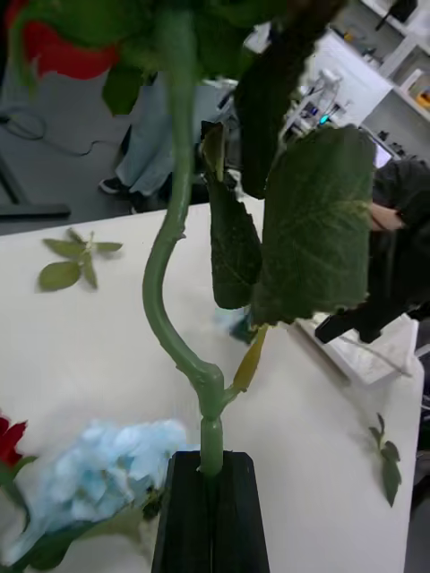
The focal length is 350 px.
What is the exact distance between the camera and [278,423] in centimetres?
54.7

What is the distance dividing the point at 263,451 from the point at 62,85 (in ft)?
9.30

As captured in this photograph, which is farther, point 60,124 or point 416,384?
point 60,124

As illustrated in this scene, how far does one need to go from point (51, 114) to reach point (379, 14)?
4.45 m

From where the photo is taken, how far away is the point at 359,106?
2709mm

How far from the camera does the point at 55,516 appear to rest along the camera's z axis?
0.902 feet

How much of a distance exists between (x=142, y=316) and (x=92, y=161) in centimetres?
185.6

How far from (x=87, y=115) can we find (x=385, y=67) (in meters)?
4.08

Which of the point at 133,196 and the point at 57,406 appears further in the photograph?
the point at 133,196

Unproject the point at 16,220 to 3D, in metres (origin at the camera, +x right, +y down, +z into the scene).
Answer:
(-0.839, -0.282, 1.489)

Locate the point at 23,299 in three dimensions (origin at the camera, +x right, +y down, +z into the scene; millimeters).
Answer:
(-238, 16, 440)

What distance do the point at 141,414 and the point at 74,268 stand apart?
0.23 m

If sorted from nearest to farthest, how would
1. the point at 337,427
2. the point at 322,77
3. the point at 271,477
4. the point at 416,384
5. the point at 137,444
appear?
1. the point at 137,444
2. the point at 271,477
3. the point at 337,427
4. the point at 416,384
5. the point at 322,77

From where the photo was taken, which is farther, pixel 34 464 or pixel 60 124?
pixel 60 124

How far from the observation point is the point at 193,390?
0.50 m

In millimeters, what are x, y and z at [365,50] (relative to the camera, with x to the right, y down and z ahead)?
(2001, -3099, 4550)

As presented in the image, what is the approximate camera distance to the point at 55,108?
7.332ft

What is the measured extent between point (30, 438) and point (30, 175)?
169.0cm

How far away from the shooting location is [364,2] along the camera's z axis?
4.38 metres

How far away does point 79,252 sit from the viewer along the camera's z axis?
0.53 meters

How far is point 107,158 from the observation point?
7.224 feet

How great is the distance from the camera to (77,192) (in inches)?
72.41

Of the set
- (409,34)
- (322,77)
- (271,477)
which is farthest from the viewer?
(409,34)
